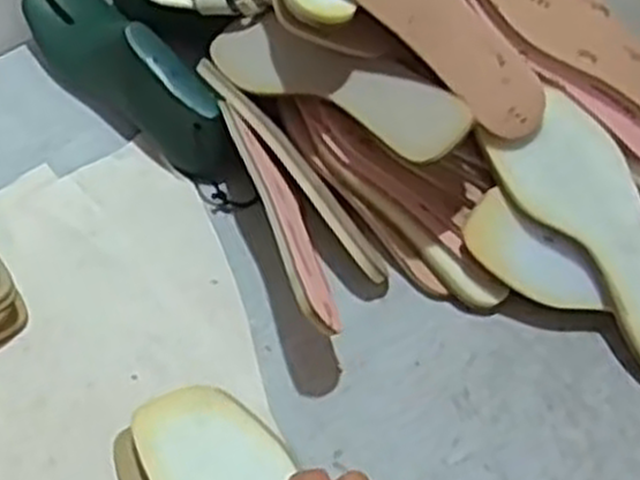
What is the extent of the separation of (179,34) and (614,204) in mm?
385

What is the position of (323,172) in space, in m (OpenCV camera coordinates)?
(0.002, -0.053, 0.706)

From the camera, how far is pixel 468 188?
67.3 cm

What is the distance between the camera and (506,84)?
0.631m

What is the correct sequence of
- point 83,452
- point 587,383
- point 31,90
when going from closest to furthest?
point 83,452 < point 587,383 < point 31,90

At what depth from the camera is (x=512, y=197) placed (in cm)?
65.1

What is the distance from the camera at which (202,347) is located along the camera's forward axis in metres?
0.649

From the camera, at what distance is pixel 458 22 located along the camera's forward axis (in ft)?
2.049

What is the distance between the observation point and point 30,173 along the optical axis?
2.379 feet

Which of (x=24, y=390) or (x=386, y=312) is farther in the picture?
(x=386, y=312)

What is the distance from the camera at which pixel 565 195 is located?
0.650 m

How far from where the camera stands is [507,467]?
2.034 feet

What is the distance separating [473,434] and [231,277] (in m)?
0.215

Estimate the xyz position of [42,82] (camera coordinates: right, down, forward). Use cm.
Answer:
(-24.9, -14.1, 78.1)

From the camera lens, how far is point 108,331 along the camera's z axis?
2.125ft

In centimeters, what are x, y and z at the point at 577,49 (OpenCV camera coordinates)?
(18.2, -13.6, 64.6)

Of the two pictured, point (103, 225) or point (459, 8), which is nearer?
point (459, 8)

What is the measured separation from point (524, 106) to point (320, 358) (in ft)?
0.758

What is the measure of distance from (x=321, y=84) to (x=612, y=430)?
326mm

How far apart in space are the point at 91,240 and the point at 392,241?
0.774 ft

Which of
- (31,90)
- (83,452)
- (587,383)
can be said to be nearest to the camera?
(83,452)

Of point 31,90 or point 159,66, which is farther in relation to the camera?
point 31,90

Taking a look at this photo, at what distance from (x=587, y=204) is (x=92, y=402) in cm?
37.9
